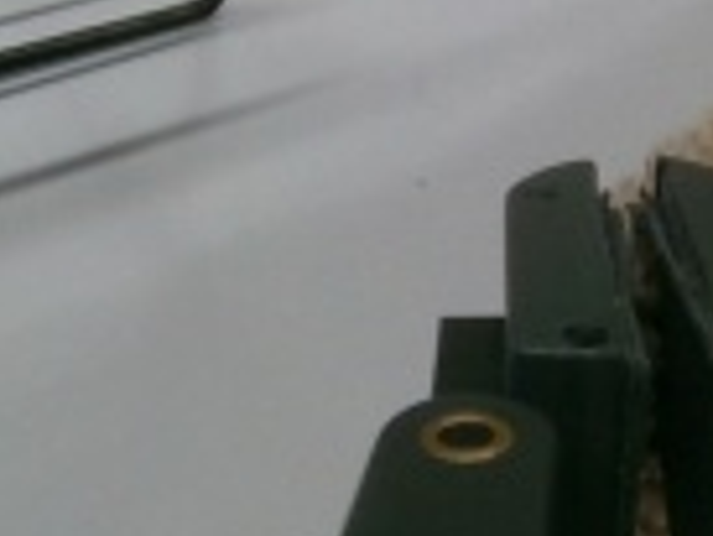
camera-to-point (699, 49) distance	9.7 in
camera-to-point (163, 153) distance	8.4 in
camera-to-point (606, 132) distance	8.9 in
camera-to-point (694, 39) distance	9.8 in
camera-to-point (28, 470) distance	6.9 in
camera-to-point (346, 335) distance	7.6 in
